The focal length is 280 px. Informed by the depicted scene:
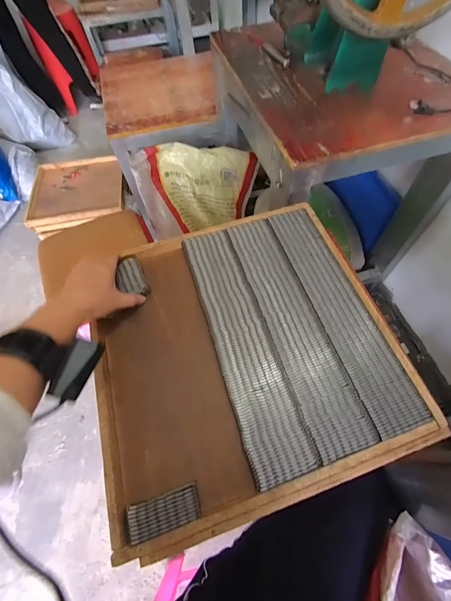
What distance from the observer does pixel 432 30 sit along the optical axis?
0.674m

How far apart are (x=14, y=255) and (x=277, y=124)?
148.8 centimetres

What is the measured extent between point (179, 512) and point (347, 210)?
113.2 centimetres

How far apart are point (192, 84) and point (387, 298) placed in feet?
3.876

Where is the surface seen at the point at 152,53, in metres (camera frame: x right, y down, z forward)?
(-0.368, -1.268, 1.486)

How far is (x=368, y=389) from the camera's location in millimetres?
353

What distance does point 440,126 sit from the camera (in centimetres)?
54.2

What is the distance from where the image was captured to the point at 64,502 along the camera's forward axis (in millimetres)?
924

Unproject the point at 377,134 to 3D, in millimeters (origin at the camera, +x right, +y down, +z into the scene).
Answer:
(295, -319, 526)

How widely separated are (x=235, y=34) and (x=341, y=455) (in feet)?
3.449

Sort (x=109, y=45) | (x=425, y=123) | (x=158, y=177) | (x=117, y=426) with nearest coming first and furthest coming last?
(x=117, y=426), (x=425, y=123), (x=158, y=177), (x=109, y=45)

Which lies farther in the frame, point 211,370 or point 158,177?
point 158,177

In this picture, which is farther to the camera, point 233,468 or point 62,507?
point 62,507

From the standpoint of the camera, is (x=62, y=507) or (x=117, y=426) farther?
(x=62, y=507)

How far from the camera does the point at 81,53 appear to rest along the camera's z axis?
70.75 inches

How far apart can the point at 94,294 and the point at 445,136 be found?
716 mm

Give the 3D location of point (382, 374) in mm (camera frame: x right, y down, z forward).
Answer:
(209, 99, 359)

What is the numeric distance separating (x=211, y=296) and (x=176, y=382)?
137mm

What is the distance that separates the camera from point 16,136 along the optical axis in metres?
1.743

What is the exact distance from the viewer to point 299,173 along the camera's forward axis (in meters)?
0.537

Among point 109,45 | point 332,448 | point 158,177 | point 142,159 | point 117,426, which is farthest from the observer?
point 109,45

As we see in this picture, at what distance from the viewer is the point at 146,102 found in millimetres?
1079

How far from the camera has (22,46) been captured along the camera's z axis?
1755mm
